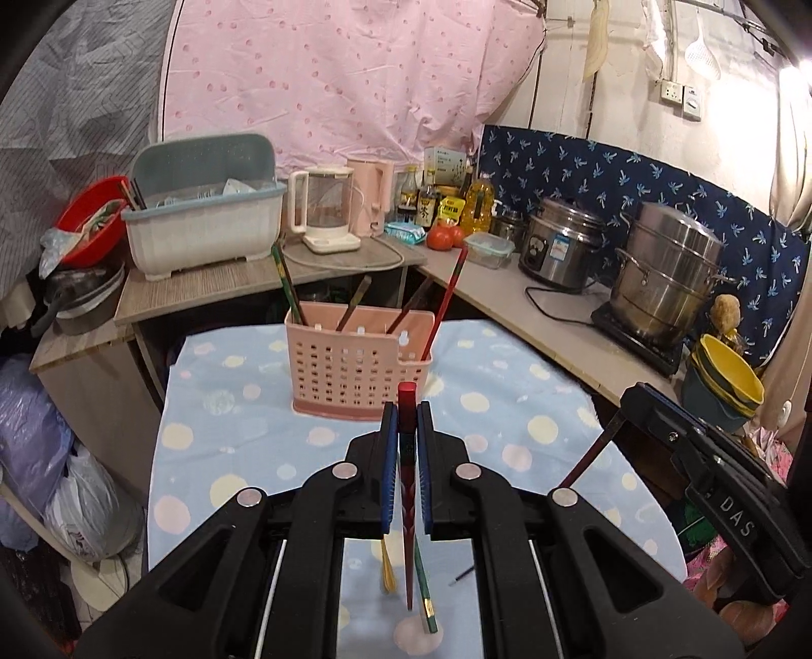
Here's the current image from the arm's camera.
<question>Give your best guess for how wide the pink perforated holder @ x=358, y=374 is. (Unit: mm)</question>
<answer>179 mm</answer>
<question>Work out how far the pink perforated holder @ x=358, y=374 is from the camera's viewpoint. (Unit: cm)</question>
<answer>38.7 cm</answer>
